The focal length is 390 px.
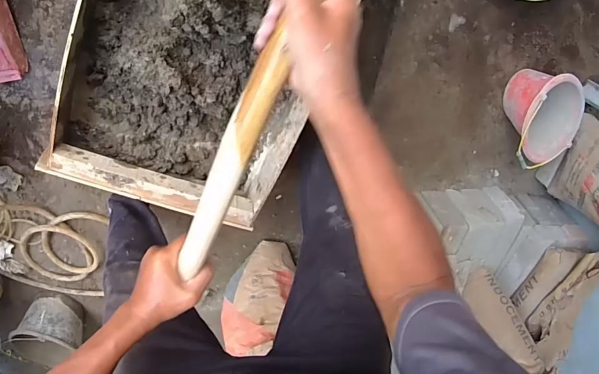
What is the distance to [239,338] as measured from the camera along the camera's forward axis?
111.8 cm

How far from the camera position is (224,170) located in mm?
400

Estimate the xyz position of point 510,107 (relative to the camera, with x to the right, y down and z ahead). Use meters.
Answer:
(0.698, -0.233, 1.096)

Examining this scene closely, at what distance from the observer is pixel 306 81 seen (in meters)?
0.314

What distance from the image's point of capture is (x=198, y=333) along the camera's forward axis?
63.3cm

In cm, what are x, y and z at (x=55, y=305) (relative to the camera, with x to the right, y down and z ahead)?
(-95.5, 50.9, 127.6)

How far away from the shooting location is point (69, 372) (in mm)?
357

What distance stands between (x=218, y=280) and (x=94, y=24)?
101.8cm

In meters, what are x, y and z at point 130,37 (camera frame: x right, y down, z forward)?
(-0.319, -0.293, 0.653)

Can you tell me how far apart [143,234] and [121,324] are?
438 mm

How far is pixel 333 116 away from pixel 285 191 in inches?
34.60

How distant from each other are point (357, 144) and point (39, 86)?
0.925 metres

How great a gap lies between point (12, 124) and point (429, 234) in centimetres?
110.8

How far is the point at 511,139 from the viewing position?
1.230m

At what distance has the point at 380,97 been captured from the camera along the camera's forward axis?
1.037 m

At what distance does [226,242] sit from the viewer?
1295mm

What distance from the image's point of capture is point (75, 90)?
70.5 centimetres
